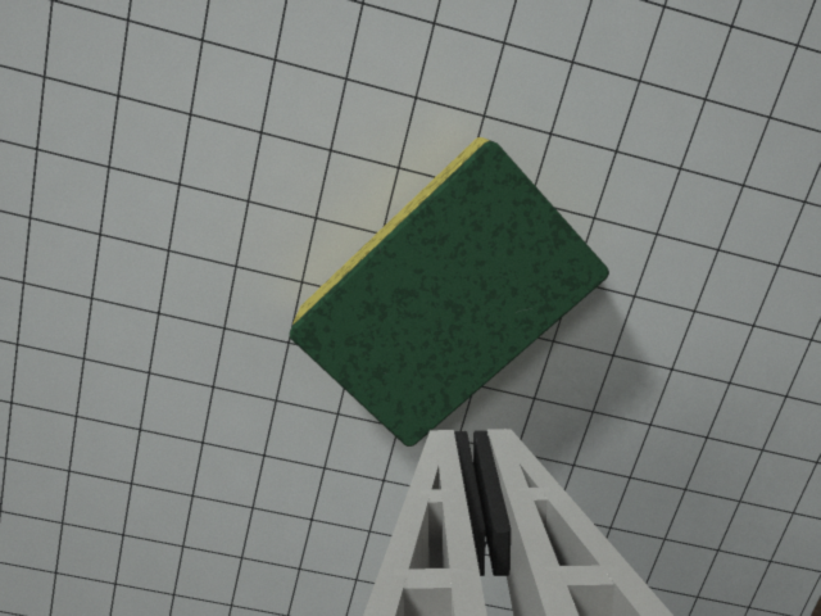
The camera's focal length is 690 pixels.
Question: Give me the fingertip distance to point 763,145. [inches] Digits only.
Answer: 6.9

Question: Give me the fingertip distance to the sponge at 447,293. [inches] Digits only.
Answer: 3.8

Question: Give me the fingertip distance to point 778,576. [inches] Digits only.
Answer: 9.1

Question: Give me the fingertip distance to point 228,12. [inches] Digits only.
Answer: 6.5

